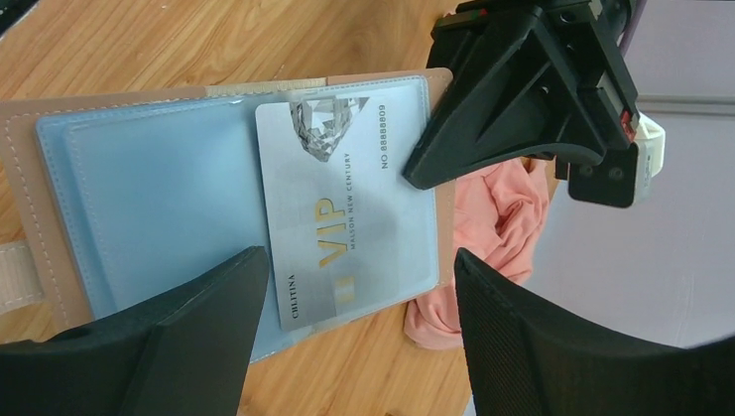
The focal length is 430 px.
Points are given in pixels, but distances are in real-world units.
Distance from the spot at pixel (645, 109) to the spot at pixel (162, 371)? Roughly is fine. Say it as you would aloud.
Ninety-six centimetres.
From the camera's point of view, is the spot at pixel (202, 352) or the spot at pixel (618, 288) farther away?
The spot at pixel (618, 288).
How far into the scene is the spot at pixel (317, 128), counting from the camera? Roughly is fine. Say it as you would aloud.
Fifteen centimetres.
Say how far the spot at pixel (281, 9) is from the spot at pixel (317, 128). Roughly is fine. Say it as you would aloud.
Nineteen centimetres.
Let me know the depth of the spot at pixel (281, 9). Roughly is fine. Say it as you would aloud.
Thirty centimetres.
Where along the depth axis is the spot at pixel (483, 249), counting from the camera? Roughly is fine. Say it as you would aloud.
Fifty-three centimetres.
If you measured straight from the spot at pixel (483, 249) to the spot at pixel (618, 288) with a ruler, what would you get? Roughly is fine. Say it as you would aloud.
Thirty-one centimetres.
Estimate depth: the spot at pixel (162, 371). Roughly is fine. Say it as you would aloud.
Eight centimetres.
